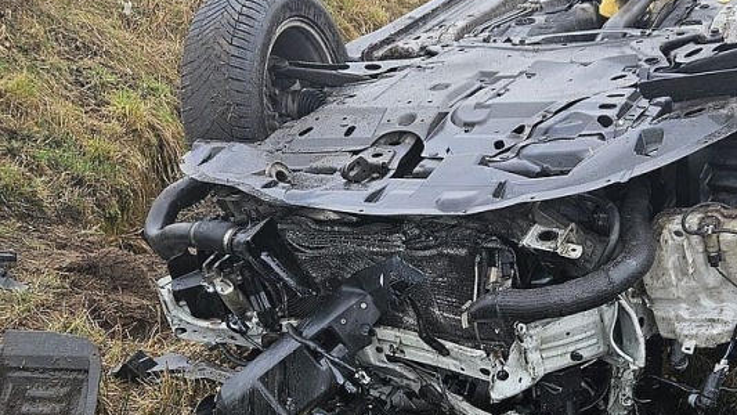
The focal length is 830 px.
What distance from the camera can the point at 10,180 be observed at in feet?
14.0

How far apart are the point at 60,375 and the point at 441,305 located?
4.64ft

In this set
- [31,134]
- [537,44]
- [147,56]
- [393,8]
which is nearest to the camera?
[537,44]

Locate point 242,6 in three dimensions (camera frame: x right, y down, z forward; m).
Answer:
(-0.45, -0.73, 3.02)

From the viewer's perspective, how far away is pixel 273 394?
2.10m

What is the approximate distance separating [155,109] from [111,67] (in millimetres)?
519

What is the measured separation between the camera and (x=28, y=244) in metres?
3.96

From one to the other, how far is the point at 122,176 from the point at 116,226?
314 millimetres

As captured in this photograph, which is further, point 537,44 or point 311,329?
point 537,44

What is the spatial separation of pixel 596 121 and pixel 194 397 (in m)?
1.62

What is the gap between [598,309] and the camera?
2055mm

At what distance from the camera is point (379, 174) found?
7.92 feet

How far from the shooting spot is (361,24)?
6.84 m

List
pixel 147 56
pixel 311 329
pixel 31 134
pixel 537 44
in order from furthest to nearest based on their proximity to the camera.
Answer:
pixel 147 56 → pixel 31 134 → pixel 537 44 → pixel 311 329

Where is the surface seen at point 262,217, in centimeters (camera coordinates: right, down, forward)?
(-30, 3, 243)

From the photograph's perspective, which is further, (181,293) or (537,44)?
(537,44)

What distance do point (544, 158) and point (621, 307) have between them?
43cm

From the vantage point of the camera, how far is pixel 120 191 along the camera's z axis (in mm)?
4644

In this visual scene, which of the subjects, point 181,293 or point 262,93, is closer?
point 181,293

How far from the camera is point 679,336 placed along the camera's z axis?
2.14 metres

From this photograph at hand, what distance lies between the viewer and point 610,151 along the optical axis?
200 cm

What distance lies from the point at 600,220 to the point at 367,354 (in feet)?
2.44

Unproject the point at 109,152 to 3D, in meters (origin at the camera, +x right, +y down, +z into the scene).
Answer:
(-1.42, -0.31, 4.73)
